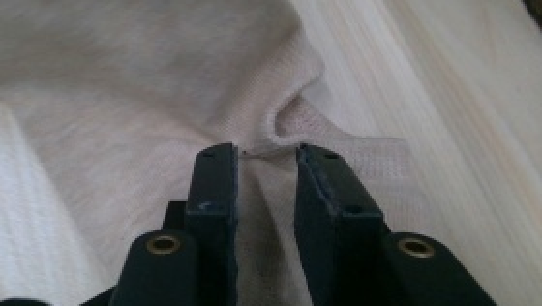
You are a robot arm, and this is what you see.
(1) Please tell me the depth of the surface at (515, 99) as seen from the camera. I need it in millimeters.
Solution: About 145 mm.
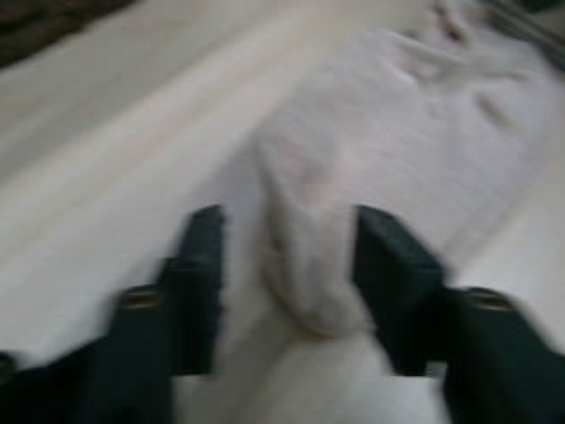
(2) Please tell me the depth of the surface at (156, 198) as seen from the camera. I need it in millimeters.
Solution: About 140 mm.
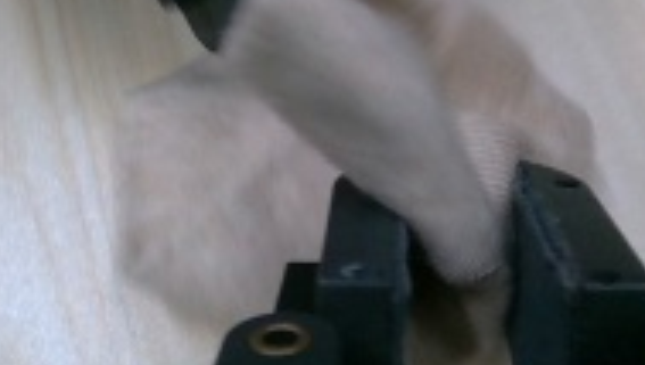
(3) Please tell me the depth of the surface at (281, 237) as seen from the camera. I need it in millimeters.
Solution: About 107 mm.
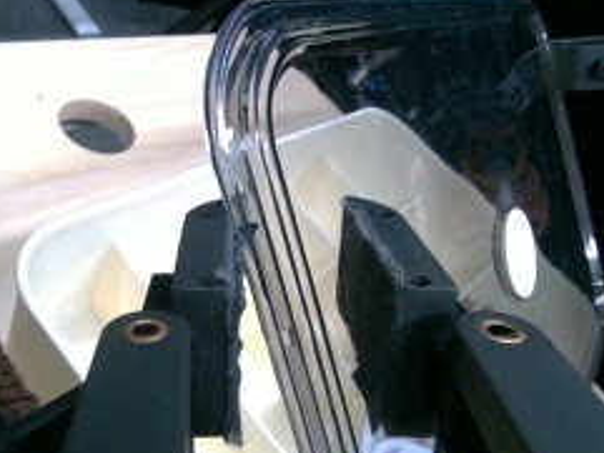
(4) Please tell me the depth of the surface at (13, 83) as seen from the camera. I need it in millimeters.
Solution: About 316 mm.
